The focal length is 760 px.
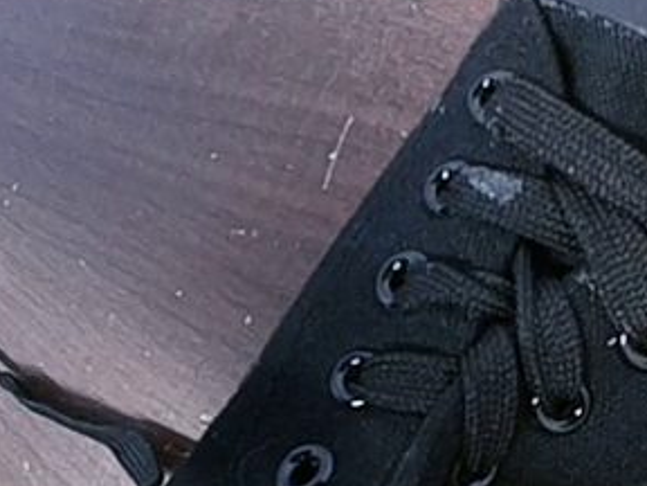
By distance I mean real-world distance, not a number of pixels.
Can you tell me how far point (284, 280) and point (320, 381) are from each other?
6.4 cm

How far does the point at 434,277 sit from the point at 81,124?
14.9 centimetres

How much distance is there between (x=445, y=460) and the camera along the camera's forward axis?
0.332 ft

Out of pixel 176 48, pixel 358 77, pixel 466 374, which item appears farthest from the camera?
pixel 176 48

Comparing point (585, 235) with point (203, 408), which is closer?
point (585, 235)

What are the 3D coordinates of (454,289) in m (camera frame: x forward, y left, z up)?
(0.107, -0.019, -0.007)

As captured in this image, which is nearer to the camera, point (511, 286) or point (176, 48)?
point (511, 286)

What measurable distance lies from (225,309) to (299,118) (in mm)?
50

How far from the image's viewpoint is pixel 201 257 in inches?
7.51

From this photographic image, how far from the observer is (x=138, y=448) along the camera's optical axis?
185 mm

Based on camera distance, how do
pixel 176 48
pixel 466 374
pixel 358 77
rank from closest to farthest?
pixel 466 374, pixel 358 77, pixel 176 48

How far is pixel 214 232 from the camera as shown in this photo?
0.625 ft

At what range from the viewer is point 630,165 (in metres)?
0.10

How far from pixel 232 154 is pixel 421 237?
0.285ft

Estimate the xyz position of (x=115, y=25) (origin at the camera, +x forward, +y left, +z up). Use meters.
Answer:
(0.226, 0.064, 0.068)

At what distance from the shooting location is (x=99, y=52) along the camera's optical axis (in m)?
0.23

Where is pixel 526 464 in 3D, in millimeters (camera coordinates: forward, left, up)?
(107, -30, -33)

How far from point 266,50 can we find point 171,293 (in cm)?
6.8

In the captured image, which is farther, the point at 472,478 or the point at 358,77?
the point at 358,77

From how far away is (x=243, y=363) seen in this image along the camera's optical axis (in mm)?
178

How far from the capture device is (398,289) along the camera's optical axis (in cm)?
11.6

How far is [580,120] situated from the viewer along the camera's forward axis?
105mm

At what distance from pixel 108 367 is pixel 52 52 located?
0.360 ft
